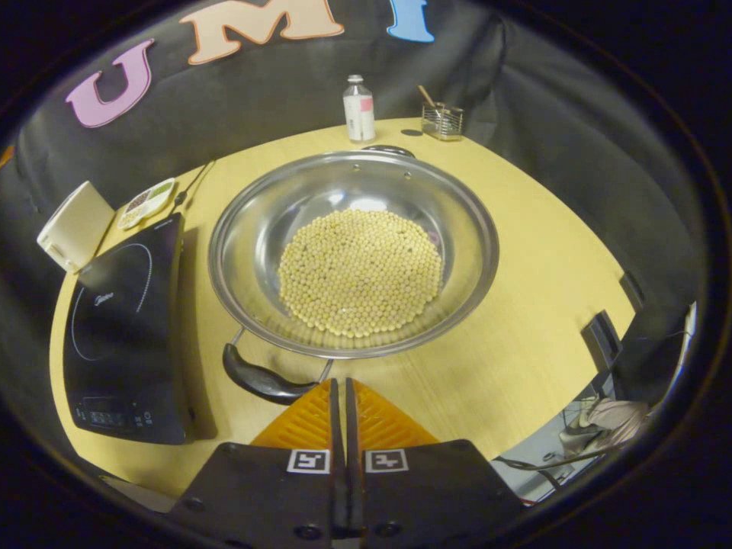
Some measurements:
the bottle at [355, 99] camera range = 37.2 cm
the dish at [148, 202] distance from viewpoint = 36.7 cm
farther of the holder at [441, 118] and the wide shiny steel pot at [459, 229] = the holder
